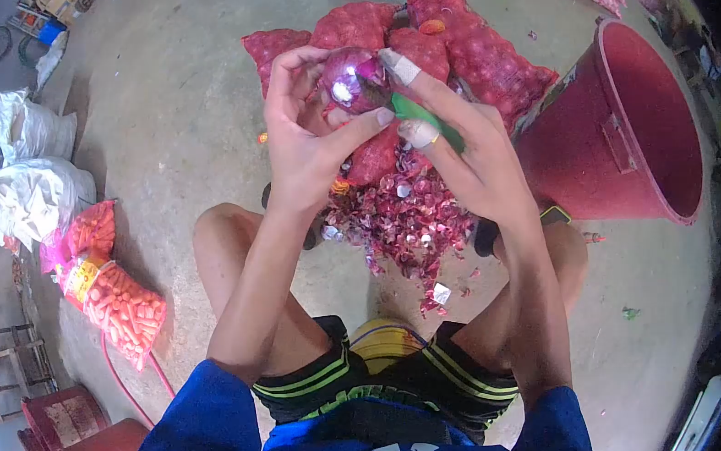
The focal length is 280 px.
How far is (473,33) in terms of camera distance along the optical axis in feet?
2.210

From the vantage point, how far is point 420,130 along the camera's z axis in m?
0.199

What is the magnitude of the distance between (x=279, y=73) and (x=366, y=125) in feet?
0.287

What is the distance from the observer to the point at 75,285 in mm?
605

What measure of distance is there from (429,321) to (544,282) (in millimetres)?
607

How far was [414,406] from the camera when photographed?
1.187 feet

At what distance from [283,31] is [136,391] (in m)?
1.655

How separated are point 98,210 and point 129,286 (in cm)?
36.3

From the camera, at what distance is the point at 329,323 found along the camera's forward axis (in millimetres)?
500

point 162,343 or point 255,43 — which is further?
point 162,343

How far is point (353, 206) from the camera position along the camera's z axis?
82.4 centimetres

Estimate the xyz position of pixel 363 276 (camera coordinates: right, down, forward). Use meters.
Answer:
(0.011, 0.148, 0.827)

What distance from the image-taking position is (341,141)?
21.3 cm

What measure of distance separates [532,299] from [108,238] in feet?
4.229

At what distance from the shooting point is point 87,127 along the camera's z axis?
3.079ft

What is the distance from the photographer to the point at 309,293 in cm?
84.1

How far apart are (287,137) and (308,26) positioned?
100.1cm

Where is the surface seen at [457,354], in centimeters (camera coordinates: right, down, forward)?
(15.8, 19.9, 39.6)

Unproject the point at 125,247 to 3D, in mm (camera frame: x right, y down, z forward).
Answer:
(-993, 91, 899)
